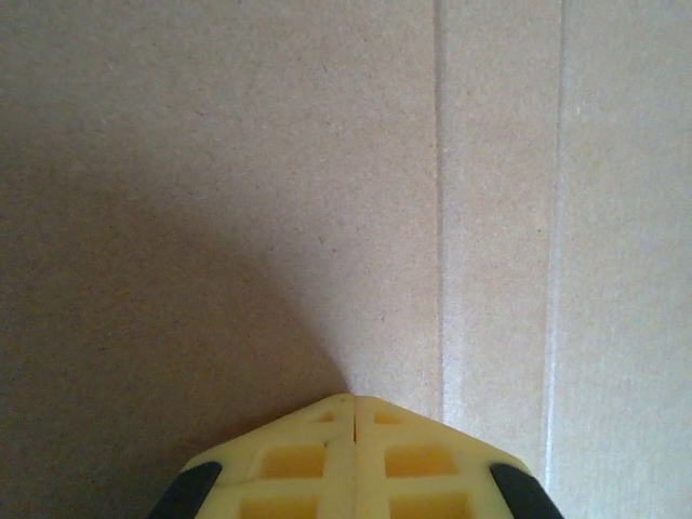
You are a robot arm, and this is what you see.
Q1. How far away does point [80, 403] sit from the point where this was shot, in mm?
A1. Its depth is about 65 millimeters.

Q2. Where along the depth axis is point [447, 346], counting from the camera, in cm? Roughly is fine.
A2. Around 11 centimeters.

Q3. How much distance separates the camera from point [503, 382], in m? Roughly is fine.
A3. Approximately 0.13 meters.

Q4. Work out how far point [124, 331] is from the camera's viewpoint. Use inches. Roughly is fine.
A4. Looks like 3 inches.

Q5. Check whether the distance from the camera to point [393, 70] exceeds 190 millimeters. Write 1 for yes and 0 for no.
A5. 0

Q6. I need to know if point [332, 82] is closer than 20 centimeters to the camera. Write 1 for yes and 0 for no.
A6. 1

